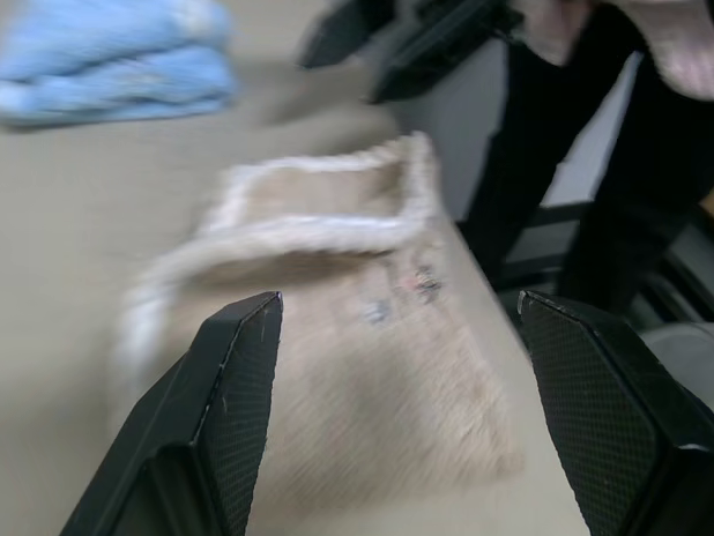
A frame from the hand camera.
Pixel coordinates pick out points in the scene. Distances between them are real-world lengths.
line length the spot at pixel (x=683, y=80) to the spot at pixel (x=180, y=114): 501 mm.
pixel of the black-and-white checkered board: Not visible.
